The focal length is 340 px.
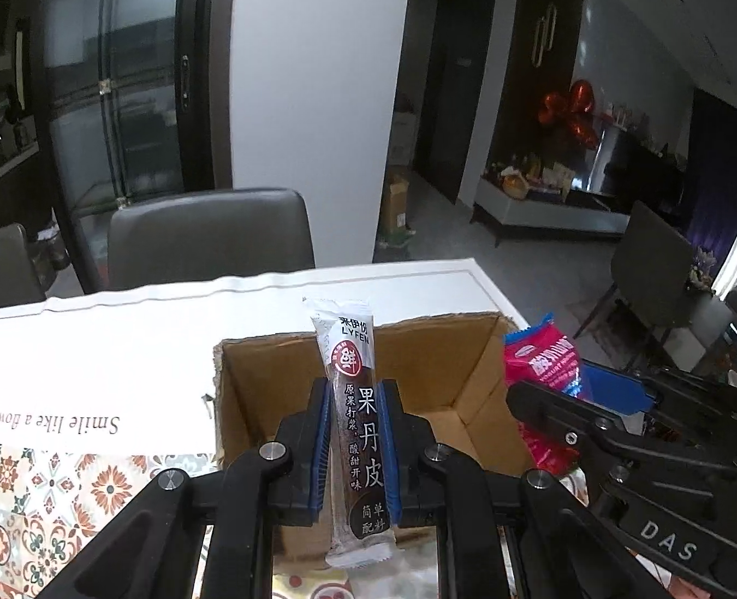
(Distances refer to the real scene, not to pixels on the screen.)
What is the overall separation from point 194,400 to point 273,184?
103.1 cm

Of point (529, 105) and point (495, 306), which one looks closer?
point (495, 306)

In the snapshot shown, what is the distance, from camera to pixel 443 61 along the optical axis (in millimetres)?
2535

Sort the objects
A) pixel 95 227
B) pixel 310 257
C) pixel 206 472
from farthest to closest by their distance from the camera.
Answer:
pixel 95 227, pixel 310 257, pixel 206 472

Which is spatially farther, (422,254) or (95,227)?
(422,254)

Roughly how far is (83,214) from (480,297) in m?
1.57

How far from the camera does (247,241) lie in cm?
53.6

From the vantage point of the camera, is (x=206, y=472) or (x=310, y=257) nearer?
(x=206, y=472)

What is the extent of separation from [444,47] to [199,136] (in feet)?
8.68

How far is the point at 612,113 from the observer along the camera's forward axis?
6.651 ft

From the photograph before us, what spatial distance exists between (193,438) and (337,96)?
3.759 feet

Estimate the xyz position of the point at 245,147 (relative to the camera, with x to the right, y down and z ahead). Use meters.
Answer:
(-0.435, -0.550, 1.062)

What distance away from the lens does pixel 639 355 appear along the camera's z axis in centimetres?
133.8

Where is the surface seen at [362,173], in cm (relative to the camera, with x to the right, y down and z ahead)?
(-2.2, -50.2, 127.4)

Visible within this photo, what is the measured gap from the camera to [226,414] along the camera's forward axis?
187mm

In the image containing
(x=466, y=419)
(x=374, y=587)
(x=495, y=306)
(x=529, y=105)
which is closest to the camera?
(x=374, y=587)

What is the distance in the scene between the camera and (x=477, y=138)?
232.3 cm

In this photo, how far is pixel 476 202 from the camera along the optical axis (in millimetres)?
2435

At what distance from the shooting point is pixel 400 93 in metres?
3.05

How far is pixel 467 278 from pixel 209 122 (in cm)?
99.8

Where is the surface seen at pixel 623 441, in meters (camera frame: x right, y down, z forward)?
(0.081, 0.044, 0.076)

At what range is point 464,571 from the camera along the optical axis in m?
0.04

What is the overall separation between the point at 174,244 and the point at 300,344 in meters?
0.41
